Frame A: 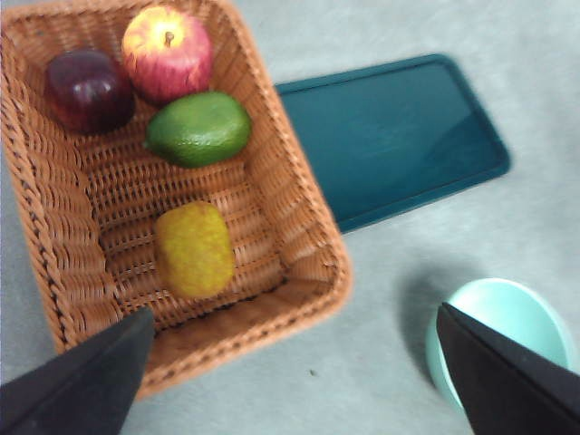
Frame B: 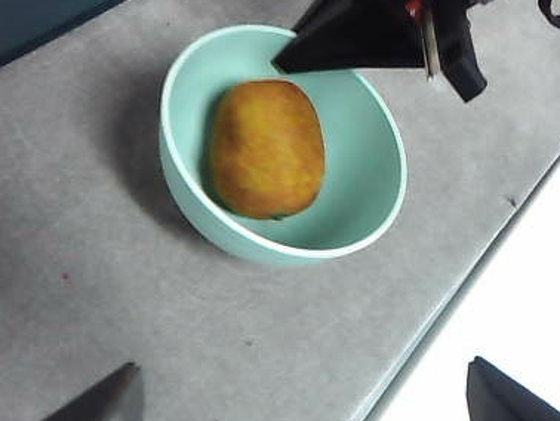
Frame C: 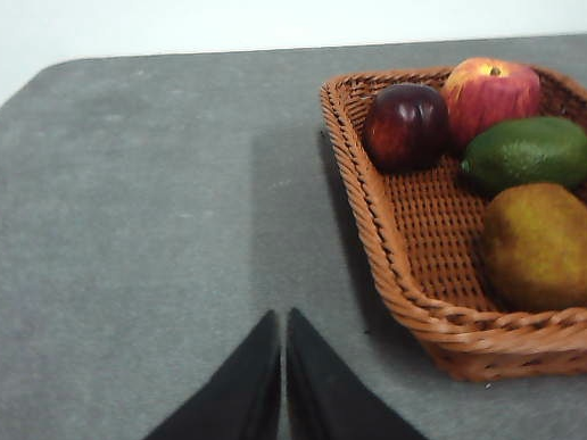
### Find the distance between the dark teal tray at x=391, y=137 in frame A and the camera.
435 millimetres

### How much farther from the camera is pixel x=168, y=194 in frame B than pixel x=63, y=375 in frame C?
94 millimetres

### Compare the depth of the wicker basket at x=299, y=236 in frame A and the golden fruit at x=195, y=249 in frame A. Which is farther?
the wicker basket

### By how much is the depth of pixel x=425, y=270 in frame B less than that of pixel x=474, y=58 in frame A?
128 millimetres

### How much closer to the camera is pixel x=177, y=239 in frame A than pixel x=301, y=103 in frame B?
53 millimetres

